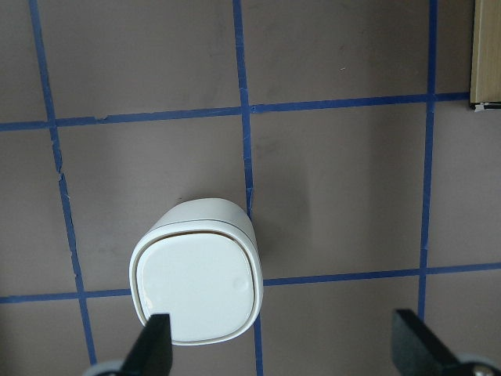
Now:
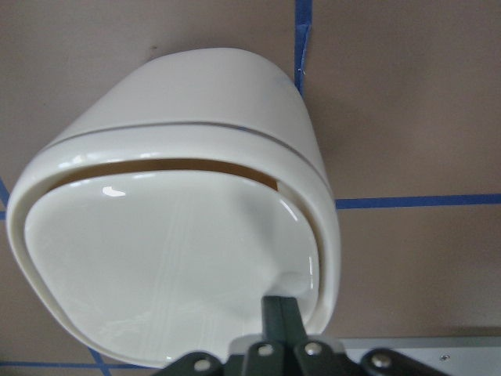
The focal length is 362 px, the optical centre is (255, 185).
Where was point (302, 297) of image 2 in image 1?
[245, 293]
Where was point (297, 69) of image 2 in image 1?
[248, 207]
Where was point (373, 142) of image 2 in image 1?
[290, 244]
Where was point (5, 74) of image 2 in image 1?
[103, 211]
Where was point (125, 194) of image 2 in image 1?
[182, 243]
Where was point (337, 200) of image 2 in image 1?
[275, 279]
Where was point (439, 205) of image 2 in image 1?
[333, 281]
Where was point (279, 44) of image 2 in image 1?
[239, 196]
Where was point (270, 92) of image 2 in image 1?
[233, 214]
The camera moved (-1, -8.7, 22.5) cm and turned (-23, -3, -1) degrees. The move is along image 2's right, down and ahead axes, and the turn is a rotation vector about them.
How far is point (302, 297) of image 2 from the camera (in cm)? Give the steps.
Match in image 1: (245, 293)
Lens distortion: small
Without the rotation = (245, 293) rotated by (23, 3, 1) degrees = (264, 144)
Shift in y = 144 - 297 = -153 px
Pixels from centre = 144 - 185 = -41 px
Depth = (focal length · move down - pixels from centre · move ahead) / shift = (362 · (-8.7) - (-41) · 22.5) / (-153) = (-3149.4 - (-922.5)) / (-153) = -2226.9 / (-153) = 14.6 cm
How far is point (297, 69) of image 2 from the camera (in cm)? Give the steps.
Match in image 1: (248, 207)
Lens distortion: small
Without the rotation = (248, 207) rotated by (23, 3, 1) degrees = (268, 57)
Shift in x = 268 - 297 = -29 px
Pixels from centre = 268 - 255 = 13 px
Depth = (focal length · move right - pixels from centre · move ahead) / shift = (362 · (-1) - 13 · 22.5) / (-29) = (-362 - 292.5) / (-29) = -654.5 / (-29) = 22.6 cm
